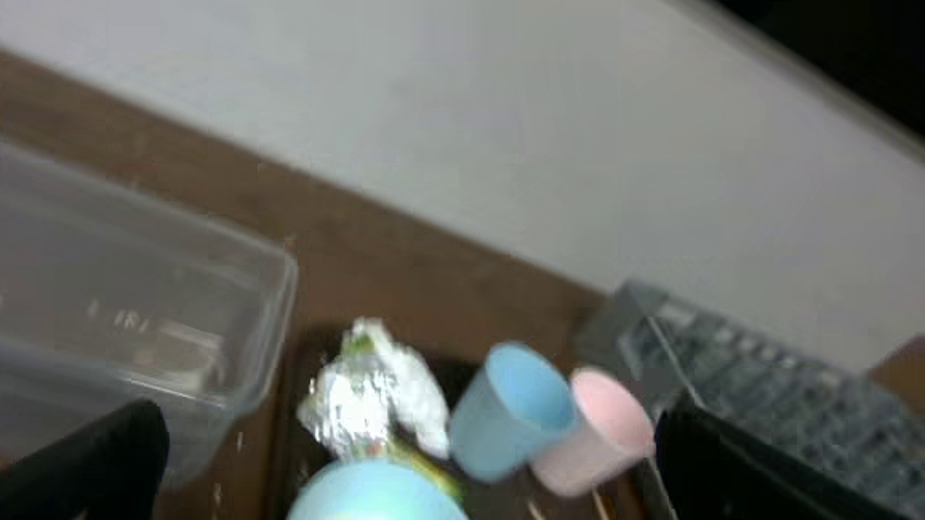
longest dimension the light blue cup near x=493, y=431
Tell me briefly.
around 4 inches

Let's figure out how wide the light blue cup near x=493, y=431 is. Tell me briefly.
Best guess: 3 inches.

